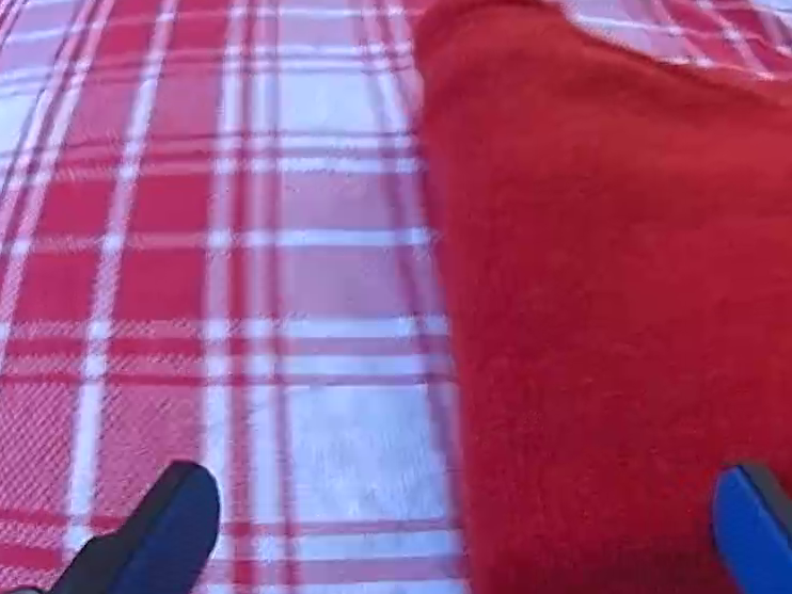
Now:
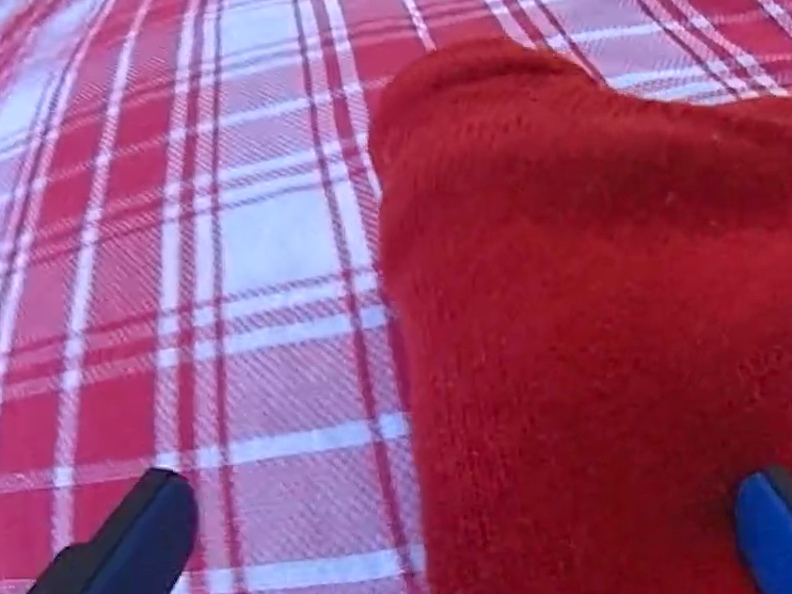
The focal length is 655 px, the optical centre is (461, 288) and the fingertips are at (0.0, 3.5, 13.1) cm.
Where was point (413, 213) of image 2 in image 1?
[452, 88]
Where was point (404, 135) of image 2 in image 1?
[446, 37]
